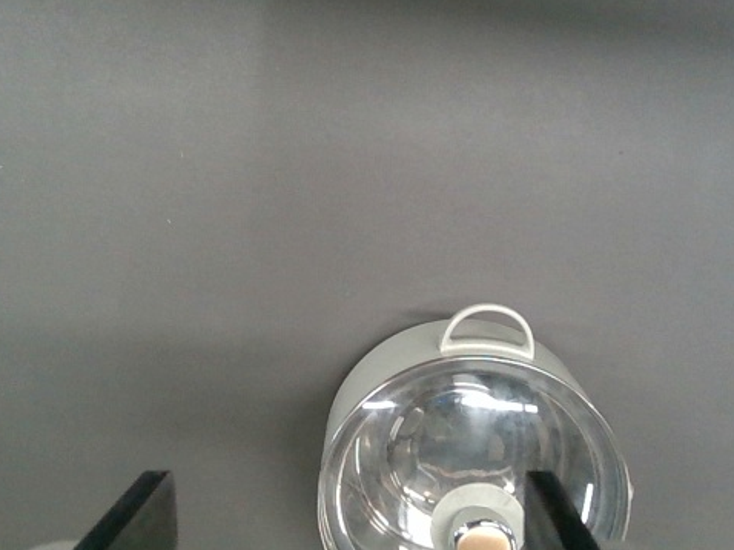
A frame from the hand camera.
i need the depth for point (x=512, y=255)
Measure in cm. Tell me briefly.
Close to 55.9 cm.
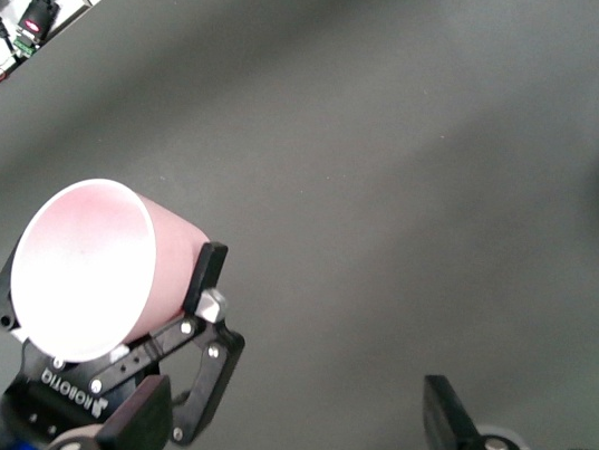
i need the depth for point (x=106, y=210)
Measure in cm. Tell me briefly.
Close to 22.4 cm.
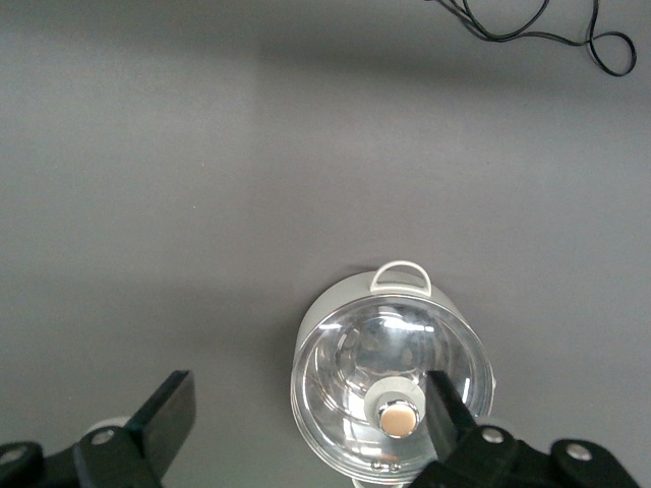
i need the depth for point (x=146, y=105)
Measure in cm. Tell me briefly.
Close to 55.0 cm.
